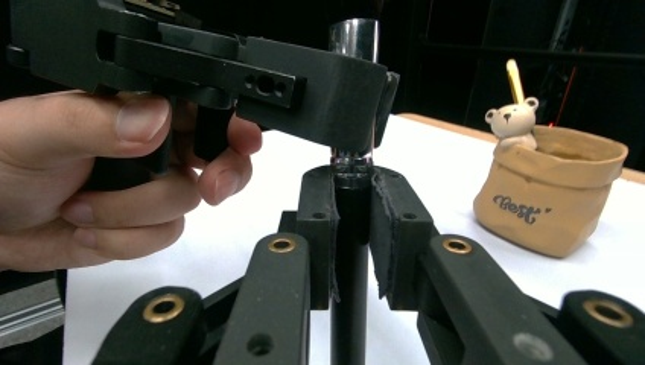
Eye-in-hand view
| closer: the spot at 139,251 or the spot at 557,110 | the spot at 139,251 |
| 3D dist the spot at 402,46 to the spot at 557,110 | 1.02 metres |
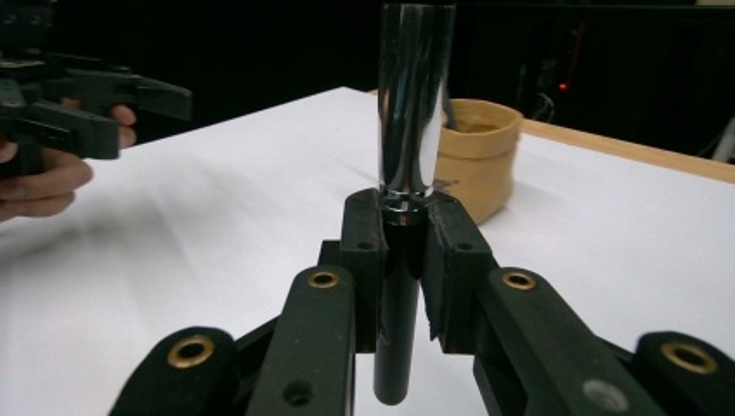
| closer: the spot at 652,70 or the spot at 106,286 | the spot at 106,286 |
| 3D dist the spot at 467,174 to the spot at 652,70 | 1.57 metres |
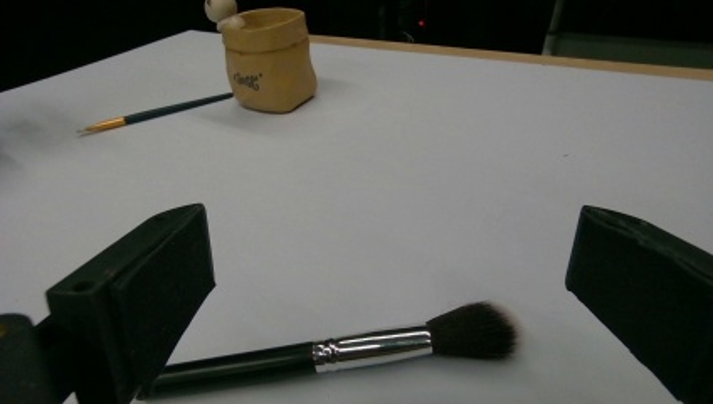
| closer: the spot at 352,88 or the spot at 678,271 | the spot at 678,271 |
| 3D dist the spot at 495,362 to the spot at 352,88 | 0.30 metres |
